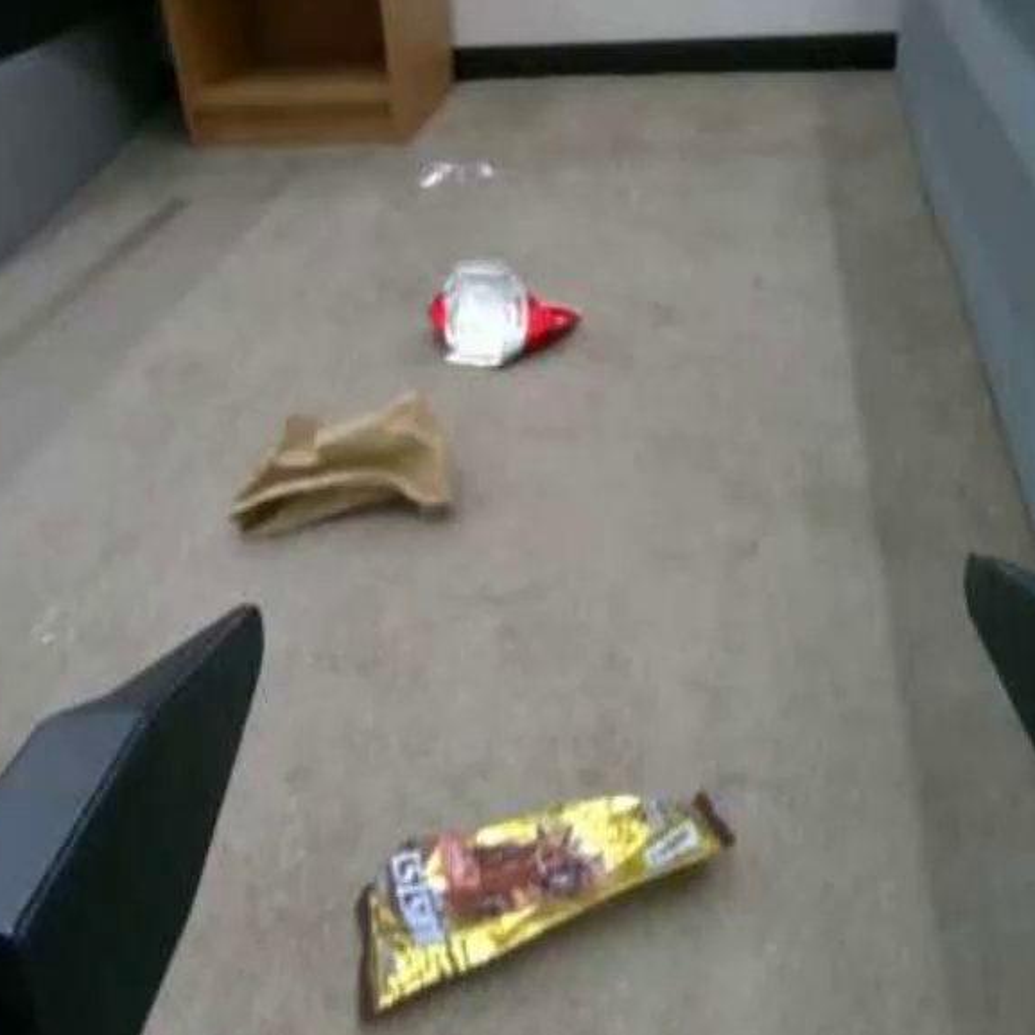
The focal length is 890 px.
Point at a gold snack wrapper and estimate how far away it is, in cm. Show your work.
Location: (460, 899)
Edges: (362, 943), (668, 800)
Span in the image = √((668 - 362)² + (943 - 800)²) = 338 px
Physical span ≈ 17.9 cm
Distance = focal length × physical span / span in the image = 890 × 17.9 / 338 = 47.1 cm
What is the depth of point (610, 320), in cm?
96.8
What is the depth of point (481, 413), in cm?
85.6
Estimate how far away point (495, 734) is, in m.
0.574
